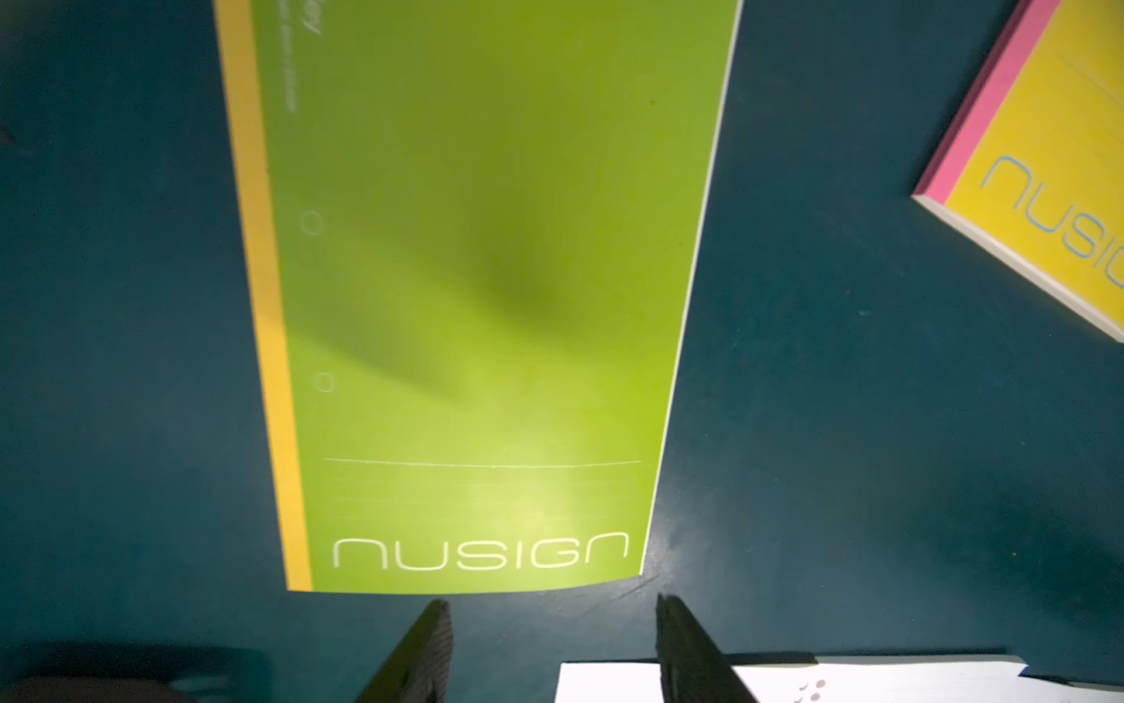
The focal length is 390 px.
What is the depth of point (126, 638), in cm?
16.9
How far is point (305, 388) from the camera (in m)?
0.14
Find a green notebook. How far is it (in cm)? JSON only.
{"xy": [486, 274], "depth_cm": 14.3}
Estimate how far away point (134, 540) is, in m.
0.16
